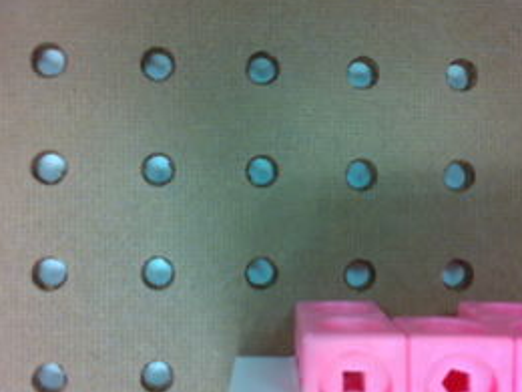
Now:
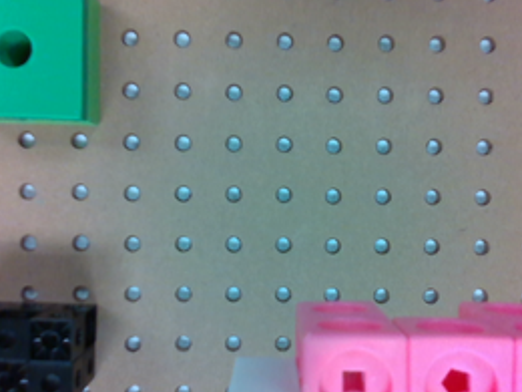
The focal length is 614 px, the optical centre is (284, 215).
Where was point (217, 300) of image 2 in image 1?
[124, 390]
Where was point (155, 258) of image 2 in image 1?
out of view
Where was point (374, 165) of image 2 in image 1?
[442, 114]
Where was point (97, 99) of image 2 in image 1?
out of view
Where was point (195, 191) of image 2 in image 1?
[76, 163]
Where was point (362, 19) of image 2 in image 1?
out of view
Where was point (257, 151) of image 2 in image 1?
[208, 81]
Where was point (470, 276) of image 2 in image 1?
out of view
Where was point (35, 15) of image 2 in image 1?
out of view
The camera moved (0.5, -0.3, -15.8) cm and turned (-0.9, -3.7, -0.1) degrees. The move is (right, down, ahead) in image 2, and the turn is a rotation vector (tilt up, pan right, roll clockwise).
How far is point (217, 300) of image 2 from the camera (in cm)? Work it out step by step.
Same point in image 1: (124, 390)
Lens distortion: small
Without the rotation = (124, 390) rotated by (0.9, 3.7, 0.1) degrees = (166, 377)
Shift in y = 377 − 300 = 77 px
Pixels from centre = 377 − 215 = 162 px
Depth = (focal length × move down − pixels from centre × move ahead) ÷ shift = (614 × (-0.3) − 162 × (-15.8)) ÷ 77 = (-184.2 − (-2559.6)) ÷ 77 = 2375.4 ÷ 77 = 30.8 cm
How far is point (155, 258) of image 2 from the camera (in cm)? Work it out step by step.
Same point in image 1: out of view, so can't triangulate
Depth ≈ 31.0 cm
